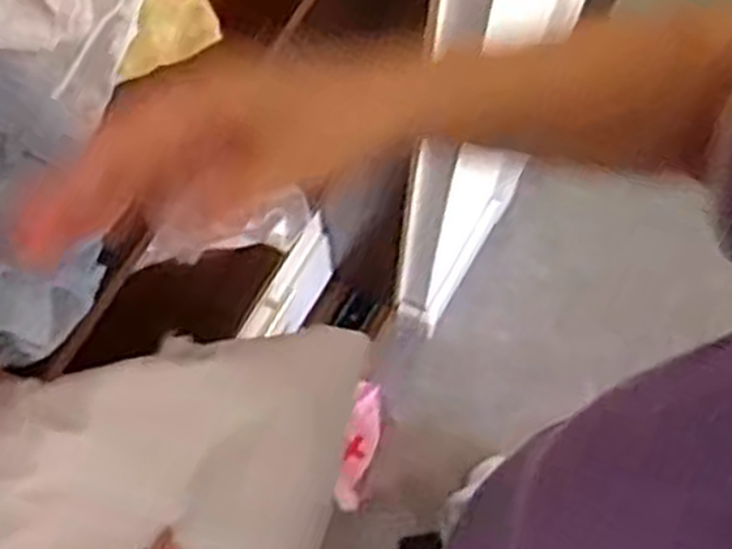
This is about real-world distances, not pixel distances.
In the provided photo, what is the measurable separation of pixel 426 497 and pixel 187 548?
1.17 m

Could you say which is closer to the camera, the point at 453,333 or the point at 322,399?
the point at 322,399

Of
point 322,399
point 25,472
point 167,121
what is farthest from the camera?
point 322,399

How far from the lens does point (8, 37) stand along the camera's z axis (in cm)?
66.4

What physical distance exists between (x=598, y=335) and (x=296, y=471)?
1.21 meters

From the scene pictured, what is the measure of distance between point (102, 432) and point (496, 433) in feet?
3.99

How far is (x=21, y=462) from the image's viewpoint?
1.223 feet

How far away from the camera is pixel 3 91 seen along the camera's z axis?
0.66 m

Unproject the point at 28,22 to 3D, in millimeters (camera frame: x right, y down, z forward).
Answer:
(-236, -176, 665)

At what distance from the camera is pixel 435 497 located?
1.51 meters

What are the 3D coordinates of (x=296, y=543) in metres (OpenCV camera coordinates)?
(-0.030, 0.116, 0.401)

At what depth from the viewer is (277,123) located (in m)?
0.33

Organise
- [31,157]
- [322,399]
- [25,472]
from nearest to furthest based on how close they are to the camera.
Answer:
1. [25,472]
2. [322,399]
3. [31,157]

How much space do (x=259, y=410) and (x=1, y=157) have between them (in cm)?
33.9

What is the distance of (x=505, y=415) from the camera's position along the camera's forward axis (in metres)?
1.54

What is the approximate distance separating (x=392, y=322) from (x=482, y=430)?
235mm

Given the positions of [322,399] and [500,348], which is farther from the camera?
[500,348]

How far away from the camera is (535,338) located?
1516mm

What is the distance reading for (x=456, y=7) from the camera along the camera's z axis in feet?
2.03

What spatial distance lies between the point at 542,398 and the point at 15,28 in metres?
1.10

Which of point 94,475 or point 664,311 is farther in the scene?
point 664,311

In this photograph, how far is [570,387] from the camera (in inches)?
60.37

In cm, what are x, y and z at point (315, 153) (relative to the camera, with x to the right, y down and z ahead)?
(-1.8, -4.3, 33.7)
